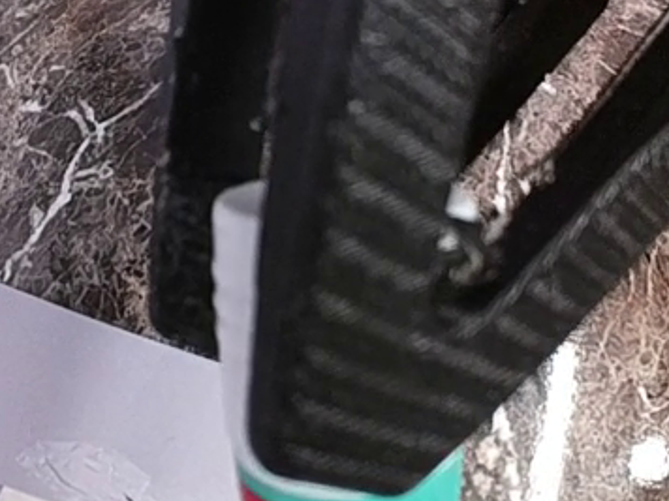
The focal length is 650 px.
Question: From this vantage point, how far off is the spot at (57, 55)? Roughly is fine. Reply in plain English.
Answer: The estimated depth of the spot at (57, 55) from the camera is 14 inches.

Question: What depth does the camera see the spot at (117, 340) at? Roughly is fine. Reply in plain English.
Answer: By my estimate, the spot at (117, 340) is 11 inches from the camera.

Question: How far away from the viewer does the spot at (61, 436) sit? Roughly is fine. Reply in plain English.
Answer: Relative to the camera, the spot at (61, 436) sits at a depth of 10 inches.

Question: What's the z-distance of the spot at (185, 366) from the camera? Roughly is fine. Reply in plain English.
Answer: The spot at (185, 366) sits 11 inches from the camera.

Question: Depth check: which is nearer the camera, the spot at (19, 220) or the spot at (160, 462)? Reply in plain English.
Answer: Checking the spot at (19, 220) against the spot at (160, 462), the one with less depth is the spot at (160, 462).

